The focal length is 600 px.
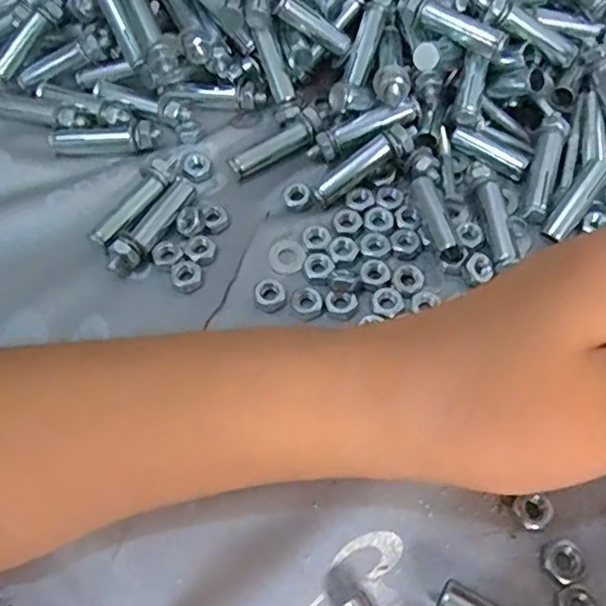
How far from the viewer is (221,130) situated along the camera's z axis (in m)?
0.309

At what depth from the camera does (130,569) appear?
0.208 meters

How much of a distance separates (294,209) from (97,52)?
141 mm

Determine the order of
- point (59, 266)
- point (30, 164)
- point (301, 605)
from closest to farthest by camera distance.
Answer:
point (301, 605)
point (59, 266)
point (30, 164)

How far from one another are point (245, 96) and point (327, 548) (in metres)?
0.220

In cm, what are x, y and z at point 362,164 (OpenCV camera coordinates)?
(2.7, -6.4, 27.8)

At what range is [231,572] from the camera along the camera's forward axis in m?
0.201

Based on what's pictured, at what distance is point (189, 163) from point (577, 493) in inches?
8.66

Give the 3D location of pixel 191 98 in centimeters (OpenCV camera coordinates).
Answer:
(-5.8, -10.7, 31.5)

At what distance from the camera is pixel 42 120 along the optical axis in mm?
314

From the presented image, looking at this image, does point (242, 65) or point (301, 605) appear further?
point (242, 65)

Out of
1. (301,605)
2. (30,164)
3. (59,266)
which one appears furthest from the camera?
(30,164)

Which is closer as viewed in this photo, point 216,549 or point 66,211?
point 216,549

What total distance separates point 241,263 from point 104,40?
151 mm

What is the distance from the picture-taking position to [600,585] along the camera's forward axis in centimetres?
19.8

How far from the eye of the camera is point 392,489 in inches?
8.43

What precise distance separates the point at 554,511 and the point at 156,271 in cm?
18.6

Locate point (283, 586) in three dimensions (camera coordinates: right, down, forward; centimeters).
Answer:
(-0.6, 9.3, 19.7)

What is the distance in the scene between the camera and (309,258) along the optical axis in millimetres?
266

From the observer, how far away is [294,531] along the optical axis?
0.674ft

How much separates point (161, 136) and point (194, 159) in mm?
24

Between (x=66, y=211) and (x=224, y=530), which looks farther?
(x=66, y=211)

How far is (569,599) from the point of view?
0.195m
